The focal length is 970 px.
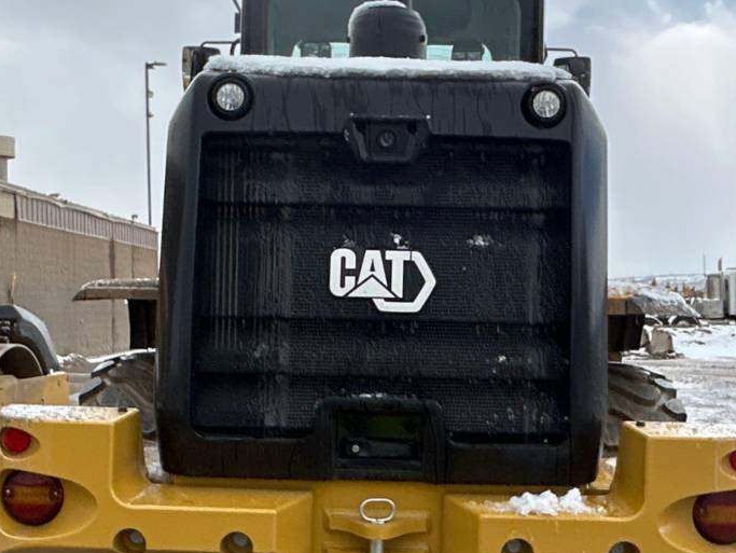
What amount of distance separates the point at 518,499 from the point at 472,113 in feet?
3.35

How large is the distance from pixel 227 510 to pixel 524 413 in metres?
0.83

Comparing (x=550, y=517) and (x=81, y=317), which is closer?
(x=550, y=517)

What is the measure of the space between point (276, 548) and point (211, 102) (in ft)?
3.80

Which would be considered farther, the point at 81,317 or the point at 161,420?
the point at 81,317

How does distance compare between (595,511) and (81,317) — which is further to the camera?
(81,317)

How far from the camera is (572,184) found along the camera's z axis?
259 centimetres

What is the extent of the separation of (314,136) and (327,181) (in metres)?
0.12

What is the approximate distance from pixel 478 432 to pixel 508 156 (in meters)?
0.75

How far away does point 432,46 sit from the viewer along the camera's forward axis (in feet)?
14.4

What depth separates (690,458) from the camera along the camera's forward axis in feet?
7.79

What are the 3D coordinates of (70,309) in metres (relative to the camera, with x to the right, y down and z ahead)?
(-5.31, 0.60, 17.50)

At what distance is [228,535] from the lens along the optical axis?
2363mm

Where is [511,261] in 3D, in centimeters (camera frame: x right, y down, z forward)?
(39, -4, 264)

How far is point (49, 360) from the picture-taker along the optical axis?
685cm

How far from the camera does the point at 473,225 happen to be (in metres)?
2.64

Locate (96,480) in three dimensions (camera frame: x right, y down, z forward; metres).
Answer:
(-0.67, 0.51, 2.41)

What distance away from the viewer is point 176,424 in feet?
8.52

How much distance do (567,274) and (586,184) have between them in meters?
0.25

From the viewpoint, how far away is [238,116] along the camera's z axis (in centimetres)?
258

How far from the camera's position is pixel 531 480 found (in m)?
2.58
